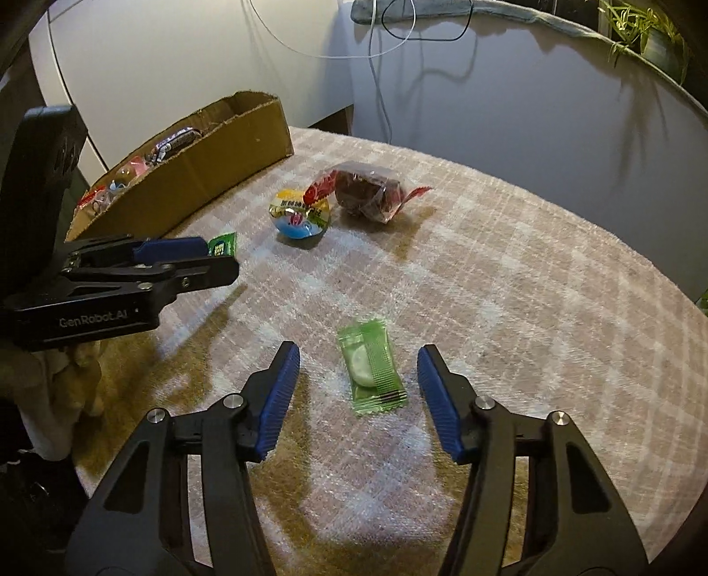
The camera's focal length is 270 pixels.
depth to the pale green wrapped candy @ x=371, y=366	5 in
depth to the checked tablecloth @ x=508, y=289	6 in
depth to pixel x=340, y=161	9 in
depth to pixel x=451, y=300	6 in
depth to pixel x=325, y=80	22 in
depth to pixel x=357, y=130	29 in
